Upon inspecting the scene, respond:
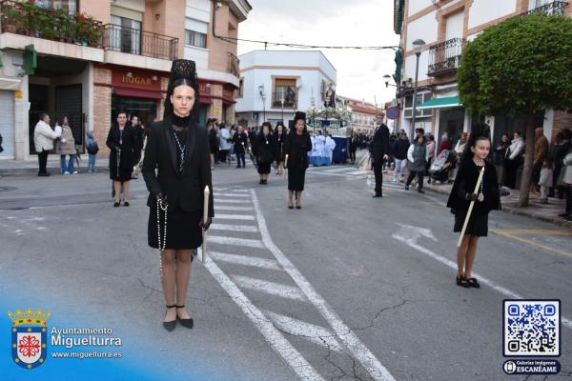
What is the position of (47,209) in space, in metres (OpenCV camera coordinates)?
(-4.37, 0.34, 9.32)

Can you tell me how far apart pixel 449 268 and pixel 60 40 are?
1907 centimetres

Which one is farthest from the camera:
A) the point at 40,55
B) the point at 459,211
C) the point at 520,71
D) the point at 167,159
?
the point at 40,55

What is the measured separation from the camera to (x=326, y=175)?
62.1 ft

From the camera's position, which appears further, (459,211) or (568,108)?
(568,108)

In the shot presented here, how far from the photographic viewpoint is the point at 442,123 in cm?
2250

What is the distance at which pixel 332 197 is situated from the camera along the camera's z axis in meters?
12.5

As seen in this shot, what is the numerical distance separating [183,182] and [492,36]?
9296 millimetres

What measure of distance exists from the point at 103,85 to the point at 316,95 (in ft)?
106

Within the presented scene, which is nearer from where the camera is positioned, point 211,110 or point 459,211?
point 459,211

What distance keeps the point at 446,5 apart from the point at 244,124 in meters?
33.3

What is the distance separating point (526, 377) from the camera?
351 centimetres

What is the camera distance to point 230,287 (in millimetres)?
5211

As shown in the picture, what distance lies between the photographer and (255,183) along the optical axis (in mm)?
15141

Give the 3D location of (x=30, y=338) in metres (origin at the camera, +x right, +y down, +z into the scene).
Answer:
(-1.73, 1.01, 3.46)

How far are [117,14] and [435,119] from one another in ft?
50.6

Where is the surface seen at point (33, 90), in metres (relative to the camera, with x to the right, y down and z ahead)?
(-11.37, -4.53, 22.97)

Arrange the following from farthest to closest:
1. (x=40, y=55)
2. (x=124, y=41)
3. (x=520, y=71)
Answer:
(x=124, y=41)
(x=40, y=55)
(x=520, y=71)

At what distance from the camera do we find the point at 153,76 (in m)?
24.6

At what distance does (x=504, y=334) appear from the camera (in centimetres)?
323

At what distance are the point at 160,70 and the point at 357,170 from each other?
10.6 metres

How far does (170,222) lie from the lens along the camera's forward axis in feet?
13.1
